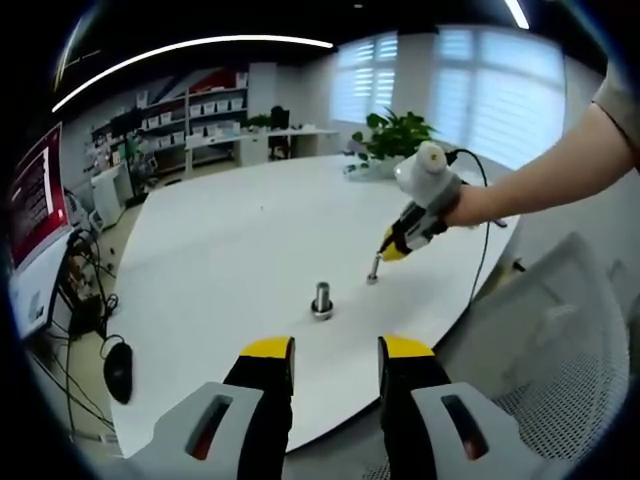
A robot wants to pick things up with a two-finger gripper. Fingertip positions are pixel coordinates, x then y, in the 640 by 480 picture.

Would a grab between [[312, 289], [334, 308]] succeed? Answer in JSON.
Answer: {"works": true}

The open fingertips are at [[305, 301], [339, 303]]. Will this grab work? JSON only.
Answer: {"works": true}

